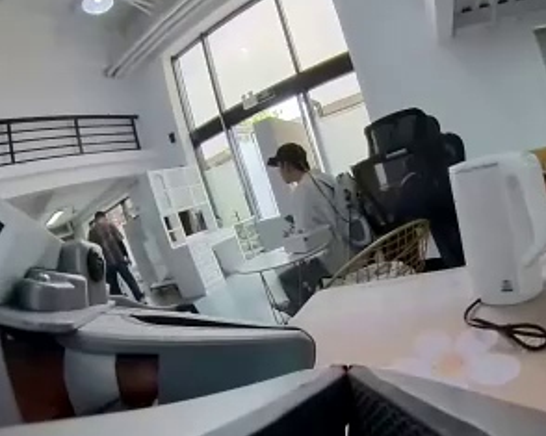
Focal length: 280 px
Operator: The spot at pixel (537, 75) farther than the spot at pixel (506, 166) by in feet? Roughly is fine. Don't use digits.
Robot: six feet
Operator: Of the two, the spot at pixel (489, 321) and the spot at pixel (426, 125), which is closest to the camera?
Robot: the spot at pixel (489, 321)
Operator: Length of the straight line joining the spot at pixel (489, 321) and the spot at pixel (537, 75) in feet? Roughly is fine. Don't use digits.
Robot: thirteen feet
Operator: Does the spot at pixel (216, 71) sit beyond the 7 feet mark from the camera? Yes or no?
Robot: yes
